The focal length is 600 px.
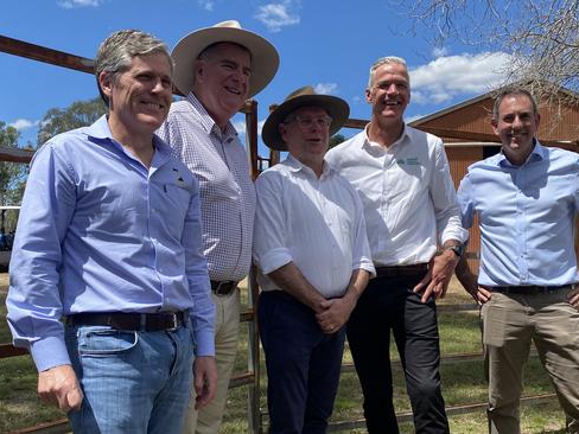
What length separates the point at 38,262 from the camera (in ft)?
5.52

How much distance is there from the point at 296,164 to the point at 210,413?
4.06ft

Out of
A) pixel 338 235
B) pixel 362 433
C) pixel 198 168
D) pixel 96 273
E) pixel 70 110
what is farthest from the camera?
pixel 70 110

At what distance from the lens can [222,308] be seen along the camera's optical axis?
2.59 m

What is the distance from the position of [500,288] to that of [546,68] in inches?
416

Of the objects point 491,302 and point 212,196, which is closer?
point 212,196

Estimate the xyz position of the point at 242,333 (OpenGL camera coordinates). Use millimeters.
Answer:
(-687, -1719, -8862)

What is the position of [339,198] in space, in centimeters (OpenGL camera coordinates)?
(25, 9, -302)

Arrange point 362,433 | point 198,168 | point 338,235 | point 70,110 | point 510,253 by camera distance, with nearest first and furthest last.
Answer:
point 198,168
point 338,235
point 510,253
point 362,433
point 70,110

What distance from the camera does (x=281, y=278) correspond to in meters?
2.76

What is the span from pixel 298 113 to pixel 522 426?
3.24m

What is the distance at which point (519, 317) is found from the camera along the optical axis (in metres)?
3.40

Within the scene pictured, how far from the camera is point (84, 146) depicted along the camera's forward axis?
72.2 inches

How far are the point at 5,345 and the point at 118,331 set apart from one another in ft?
3.24

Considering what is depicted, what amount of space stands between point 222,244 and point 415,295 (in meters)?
1.27

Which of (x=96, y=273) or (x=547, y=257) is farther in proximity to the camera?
(x=547, y=257)

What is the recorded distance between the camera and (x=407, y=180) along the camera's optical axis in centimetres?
331

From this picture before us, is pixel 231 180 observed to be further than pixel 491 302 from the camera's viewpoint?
No

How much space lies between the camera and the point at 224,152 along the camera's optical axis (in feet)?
8.54

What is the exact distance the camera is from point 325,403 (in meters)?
2.95

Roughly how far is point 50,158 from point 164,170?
1.14ft

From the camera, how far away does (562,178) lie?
11.2ft

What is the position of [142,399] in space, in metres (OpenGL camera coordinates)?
(-0.43, -0.54, -1.80)
